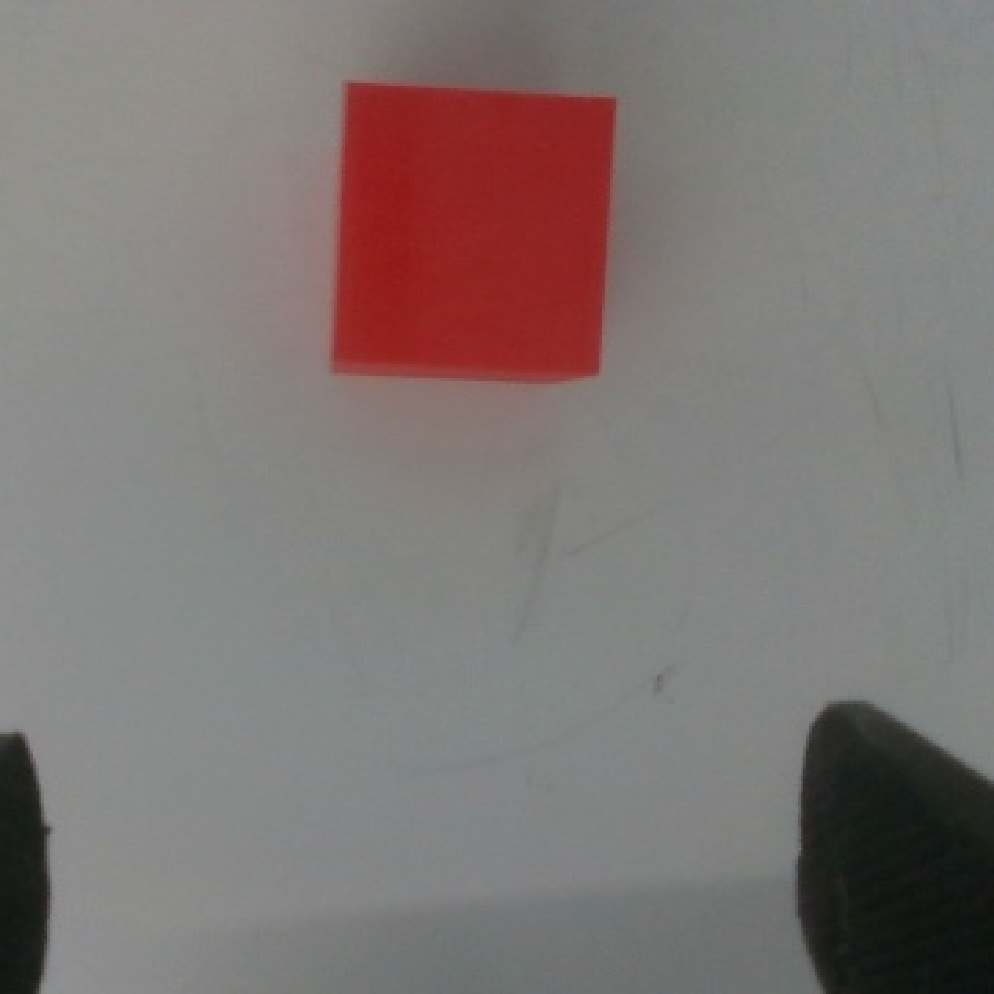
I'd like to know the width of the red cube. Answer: 47 millimeters
